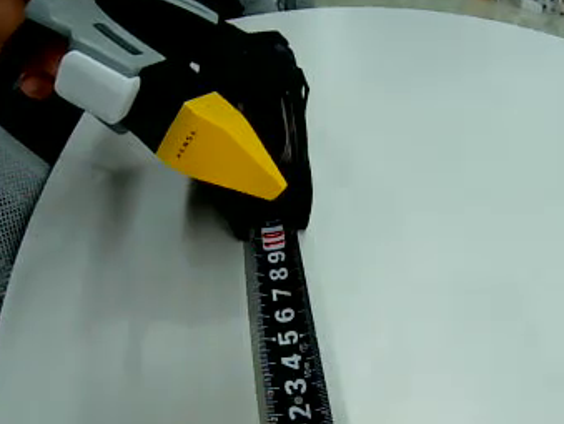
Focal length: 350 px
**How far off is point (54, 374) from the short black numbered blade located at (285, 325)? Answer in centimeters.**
13.2 cm or so.

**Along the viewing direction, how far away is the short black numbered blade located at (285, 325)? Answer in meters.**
I'd estimate 0.125 m.

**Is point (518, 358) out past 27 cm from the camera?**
No

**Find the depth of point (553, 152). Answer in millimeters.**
I'd estimate 206 mm.

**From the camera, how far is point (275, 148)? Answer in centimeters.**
Roughly 16.4 cm from the viewpoint.

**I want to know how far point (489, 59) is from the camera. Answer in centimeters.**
About 32.1 cm from the camera.

